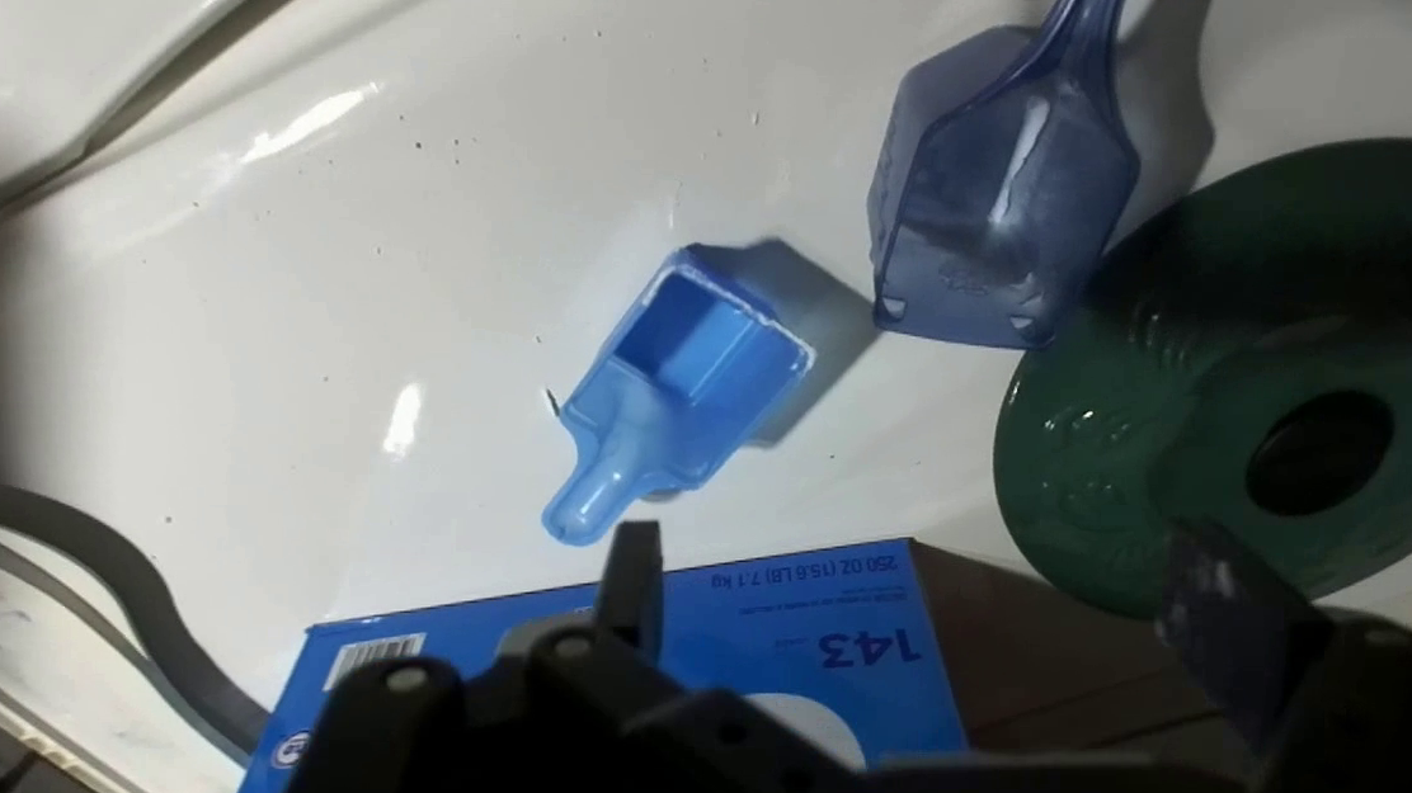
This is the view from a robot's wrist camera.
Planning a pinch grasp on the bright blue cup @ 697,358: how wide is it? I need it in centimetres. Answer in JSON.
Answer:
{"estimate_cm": 6.3}
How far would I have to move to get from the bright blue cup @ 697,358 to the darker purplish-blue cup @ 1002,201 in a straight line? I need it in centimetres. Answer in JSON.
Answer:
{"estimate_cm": 14.2}
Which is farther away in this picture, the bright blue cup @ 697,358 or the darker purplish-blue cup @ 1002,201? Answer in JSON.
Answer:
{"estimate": "bright blue cup"}
